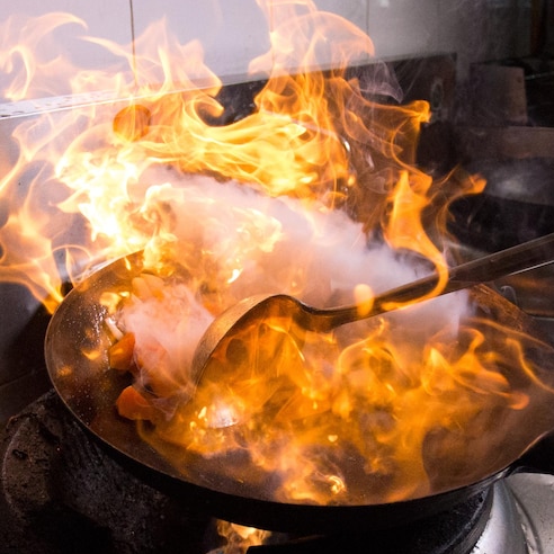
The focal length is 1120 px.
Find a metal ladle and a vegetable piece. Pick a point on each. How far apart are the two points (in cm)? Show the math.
Metal ladle: at (425, 285), depth ≈ 76.5 cm
Vegetable piece: at (134, 405), depth ≈ 74.3 cm
Difference across the image ≈ 21.1 cm
Depth difference = 76.5 − 74.3 = 2.2 cm
Total distance = √(difference across the image² + depth difference²) = √(21.1² + 2.2²) = 21.2 cm
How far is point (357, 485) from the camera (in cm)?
72.5
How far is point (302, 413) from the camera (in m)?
0.786
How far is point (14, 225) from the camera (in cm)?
84.6
